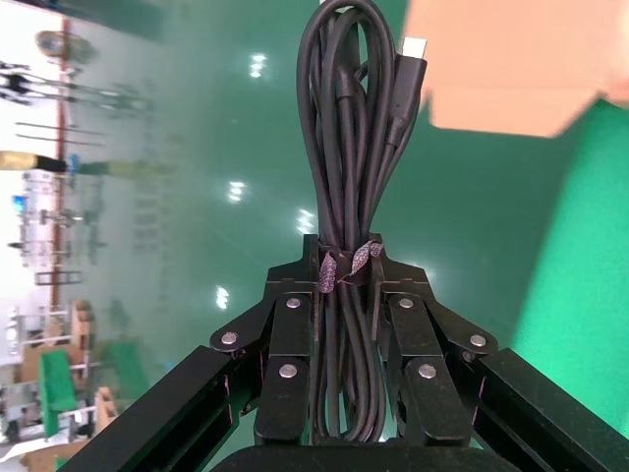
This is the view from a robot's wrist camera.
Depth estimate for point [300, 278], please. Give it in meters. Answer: 0.142 m
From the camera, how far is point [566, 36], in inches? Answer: 15.1 in
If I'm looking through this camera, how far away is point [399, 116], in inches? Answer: 5.6 in
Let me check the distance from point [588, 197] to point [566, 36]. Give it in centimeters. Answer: 14.7 cm
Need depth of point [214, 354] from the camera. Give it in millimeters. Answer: 103 mm
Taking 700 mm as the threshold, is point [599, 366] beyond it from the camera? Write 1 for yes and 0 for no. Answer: 0
